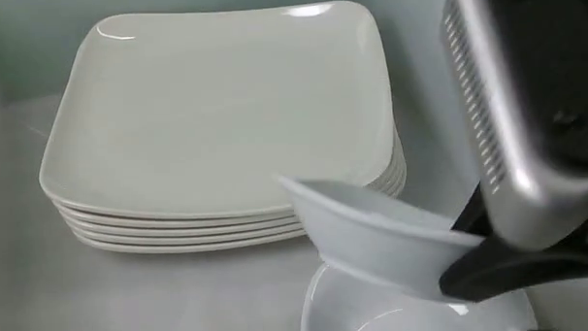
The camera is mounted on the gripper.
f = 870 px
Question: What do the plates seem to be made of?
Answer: Glazed ceramic

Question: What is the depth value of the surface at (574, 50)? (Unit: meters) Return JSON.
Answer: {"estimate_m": 0.247}

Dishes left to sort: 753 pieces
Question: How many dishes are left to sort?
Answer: There are 753 pieces left to sort.

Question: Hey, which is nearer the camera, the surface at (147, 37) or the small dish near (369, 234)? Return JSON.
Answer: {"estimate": "small dish near (369, 234)"}

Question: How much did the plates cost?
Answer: I can't tell the price of the plates from the photo.

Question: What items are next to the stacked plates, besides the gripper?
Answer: Bowls

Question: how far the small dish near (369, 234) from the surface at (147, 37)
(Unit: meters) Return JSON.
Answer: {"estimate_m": 0.407}

